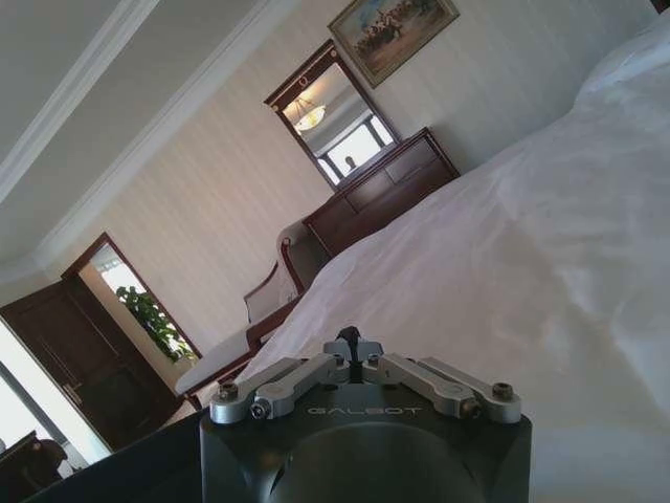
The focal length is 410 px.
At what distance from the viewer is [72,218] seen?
4329 millimetres

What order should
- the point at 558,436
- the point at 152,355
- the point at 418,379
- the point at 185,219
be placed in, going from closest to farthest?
the point at 418,379
the point at 558,436
the point at 185,219
the point at 152,355

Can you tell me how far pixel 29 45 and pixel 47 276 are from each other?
10.366ft

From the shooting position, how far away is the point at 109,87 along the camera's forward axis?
2.903m

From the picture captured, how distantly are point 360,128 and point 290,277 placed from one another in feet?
4.422

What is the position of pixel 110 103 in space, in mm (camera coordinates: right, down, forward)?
(-1663, -1150, 3074)

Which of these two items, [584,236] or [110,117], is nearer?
[584,236]

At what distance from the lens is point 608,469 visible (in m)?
0.186

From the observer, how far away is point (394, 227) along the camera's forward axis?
1271 mm

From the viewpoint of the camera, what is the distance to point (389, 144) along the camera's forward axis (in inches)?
130.85

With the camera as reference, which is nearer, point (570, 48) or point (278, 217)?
point (570, 48)

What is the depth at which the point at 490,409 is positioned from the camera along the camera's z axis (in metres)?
0.124

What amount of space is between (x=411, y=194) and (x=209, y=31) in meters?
1.990

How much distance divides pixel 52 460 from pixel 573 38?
181.22 inches

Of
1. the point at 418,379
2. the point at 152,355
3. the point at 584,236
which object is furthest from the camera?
the point at 152,355

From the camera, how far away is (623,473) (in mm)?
181

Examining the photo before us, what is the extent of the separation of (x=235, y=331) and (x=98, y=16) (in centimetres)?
291.5

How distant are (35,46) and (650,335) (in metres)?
3.099

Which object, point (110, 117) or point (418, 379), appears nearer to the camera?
point (418, 379)

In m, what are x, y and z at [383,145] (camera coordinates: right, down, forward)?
(0.433, -0.896, 3.340)

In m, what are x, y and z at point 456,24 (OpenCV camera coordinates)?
(0.930, -1.696, 2.991)

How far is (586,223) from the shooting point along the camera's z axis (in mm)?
417

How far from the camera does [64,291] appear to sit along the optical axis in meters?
4.553
